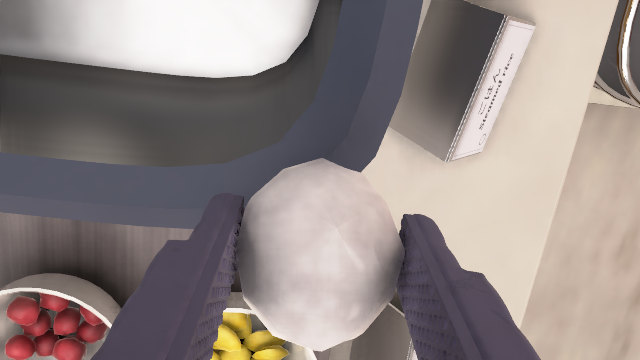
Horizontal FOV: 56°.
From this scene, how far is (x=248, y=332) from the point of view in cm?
44.7

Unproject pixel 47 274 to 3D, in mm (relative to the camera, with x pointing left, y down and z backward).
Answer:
(188, 65, -412)

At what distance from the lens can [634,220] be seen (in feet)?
4.66

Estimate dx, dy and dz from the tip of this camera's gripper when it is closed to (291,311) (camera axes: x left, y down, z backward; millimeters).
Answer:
(8, 17, 40)

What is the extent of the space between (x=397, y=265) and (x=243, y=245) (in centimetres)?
4.8

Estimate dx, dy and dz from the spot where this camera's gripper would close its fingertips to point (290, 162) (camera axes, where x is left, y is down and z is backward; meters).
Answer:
(0.012, -0.027, -0.038)

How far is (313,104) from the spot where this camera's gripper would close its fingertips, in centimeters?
6.0

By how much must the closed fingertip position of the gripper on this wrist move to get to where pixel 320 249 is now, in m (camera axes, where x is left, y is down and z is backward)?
(0.000, 0.000, 0.041)

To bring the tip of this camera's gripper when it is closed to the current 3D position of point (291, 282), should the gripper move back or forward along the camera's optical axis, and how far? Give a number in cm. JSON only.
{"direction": "back", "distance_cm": 4.2}

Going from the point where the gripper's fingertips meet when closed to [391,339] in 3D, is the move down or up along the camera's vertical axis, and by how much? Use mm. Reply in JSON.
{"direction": "down", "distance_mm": 107}

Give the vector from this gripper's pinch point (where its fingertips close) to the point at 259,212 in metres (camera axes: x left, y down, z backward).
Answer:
(0.018, -0.010, 0.030)

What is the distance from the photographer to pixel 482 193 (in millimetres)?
464

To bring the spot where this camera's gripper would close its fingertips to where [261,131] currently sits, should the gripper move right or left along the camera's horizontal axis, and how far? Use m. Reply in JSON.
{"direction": "left", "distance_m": 0.027}

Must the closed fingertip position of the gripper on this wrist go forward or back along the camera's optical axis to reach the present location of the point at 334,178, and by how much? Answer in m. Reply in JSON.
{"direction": "back", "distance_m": 0.029}

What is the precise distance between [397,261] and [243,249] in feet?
0.16

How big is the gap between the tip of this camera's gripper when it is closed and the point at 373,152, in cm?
5.6

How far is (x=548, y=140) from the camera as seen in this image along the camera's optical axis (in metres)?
0.45

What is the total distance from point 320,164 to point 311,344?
0.05 m

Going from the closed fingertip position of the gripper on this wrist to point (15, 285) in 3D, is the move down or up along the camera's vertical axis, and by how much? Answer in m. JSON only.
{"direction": "down", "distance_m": 0.049}

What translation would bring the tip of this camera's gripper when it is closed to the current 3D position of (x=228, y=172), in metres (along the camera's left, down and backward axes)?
(0.038, -0.023, -0.042)
